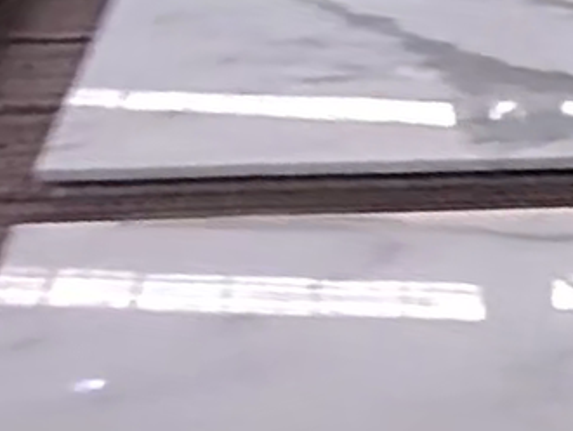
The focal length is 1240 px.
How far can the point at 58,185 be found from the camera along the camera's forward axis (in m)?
0.855

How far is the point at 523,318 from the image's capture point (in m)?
0.680

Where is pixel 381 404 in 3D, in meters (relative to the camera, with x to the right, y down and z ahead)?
(0.048, 0.096, 0.637)

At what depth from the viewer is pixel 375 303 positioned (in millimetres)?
706

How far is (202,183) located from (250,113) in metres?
0.064

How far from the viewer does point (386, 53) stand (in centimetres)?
93.9

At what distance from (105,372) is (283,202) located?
0.687 feet

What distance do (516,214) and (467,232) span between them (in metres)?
0.035

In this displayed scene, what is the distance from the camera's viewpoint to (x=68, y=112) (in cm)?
87.3

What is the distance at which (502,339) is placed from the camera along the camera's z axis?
2.190ft

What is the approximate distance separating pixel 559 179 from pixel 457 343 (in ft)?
0.618

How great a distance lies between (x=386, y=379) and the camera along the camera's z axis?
65.2cm

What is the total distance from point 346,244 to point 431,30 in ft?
0.904

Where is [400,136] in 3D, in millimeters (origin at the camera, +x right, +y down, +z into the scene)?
(79, -55, 860)

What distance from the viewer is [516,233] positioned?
29.65 inches

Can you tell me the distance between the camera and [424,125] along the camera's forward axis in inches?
33.94

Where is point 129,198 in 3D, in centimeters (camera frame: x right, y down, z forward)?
(-10.5, -1.1, 84.1)
